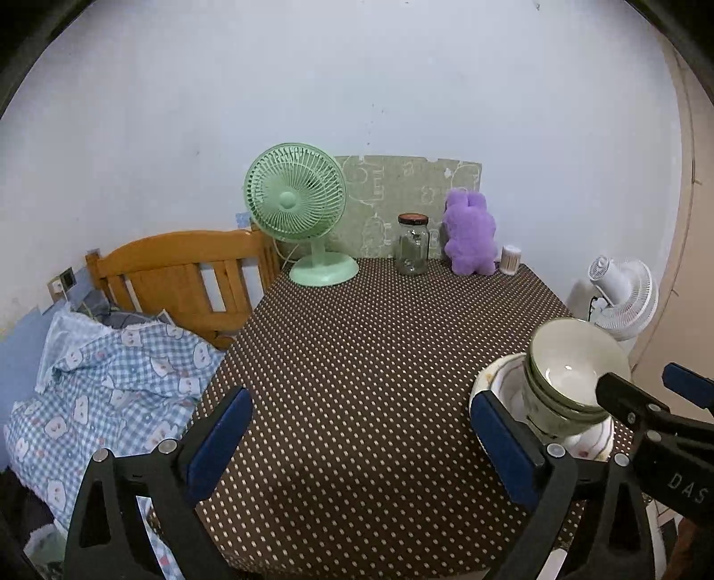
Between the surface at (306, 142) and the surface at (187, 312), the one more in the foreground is the surface at (306, 142).
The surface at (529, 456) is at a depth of 6.3 cm.
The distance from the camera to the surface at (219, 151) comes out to 60.5 cm.
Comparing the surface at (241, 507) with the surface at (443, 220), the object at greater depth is the surface at (443, 220).
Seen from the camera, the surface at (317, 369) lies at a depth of 40.5 cm.
